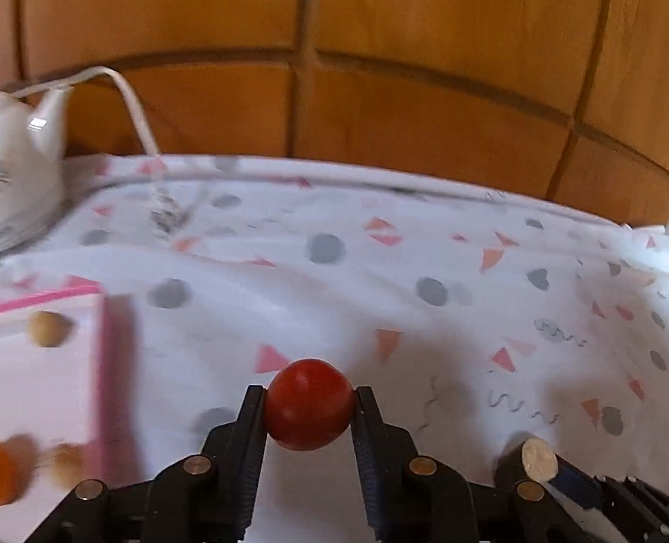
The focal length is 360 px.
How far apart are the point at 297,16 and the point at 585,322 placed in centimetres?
44.8

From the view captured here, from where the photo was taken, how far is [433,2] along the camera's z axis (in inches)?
12.43

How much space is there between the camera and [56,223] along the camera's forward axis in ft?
1.033

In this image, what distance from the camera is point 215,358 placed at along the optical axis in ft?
0.713

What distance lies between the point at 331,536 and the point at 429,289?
0.220 metres

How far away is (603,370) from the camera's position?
10.42 inches

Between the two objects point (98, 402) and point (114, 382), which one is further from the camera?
point (114, 382)

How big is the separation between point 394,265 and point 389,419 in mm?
151

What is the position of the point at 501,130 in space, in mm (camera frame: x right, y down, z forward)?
(224, -191, 420)

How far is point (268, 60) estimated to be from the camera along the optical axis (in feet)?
1.176

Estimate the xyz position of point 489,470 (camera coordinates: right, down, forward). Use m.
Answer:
(0.099, 0.120, 0.184)

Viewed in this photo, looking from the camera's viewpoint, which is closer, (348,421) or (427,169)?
(348,421)

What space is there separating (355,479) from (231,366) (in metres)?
0.104

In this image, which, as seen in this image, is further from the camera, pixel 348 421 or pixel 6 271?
pixel 6 271

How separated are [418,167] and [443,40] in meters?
0.172

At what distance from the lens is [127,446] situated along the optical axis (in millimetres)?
157

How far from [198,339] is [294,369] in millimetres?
137

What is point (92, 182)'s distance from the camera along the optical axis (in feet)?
1.197

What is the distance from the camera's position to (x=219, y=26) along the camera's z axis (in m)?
0.320

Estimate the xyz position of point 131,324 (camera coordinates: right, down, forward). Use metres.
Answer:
(-0.143, 0.036, 0.225)

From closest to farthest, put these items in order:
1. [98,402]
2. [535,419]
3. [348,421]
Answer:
1. [348,421]
2. [98,402]
3. [535,419]

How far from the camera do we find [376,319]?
10.75 inches

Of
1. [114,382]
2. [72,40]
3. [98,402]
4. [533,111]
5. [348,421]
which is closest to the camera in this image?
[348,421]
